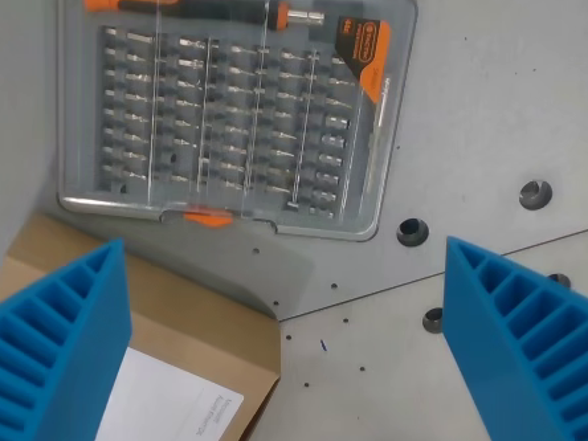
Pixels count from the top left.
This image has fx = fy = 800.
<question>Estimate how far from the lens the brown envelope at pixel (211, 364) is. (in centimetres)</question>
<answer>41.6 centimetres</answer>
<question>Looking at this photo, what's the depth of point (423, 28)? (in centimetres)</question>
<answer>41.5 centimetres</answer>
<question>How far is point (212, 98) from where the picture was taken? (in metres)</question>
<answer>0.407 metres</answer>
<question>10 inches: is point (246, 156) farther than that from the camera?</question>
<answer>yes</answer>
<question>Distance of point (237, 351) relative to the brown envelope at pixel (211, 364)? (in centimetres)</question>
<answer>1.6 centimetres</answer>
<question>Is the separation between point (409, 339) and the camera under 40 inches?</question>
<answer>yes</answer>
